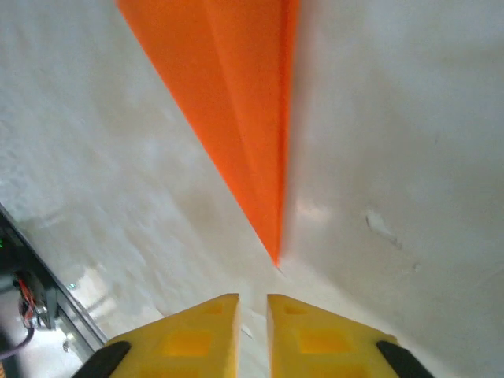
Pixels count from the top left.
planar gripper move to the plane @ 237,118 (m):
left by 0.01; up by 0.05
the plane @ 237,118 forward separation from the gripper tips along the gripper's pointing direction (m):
0.04
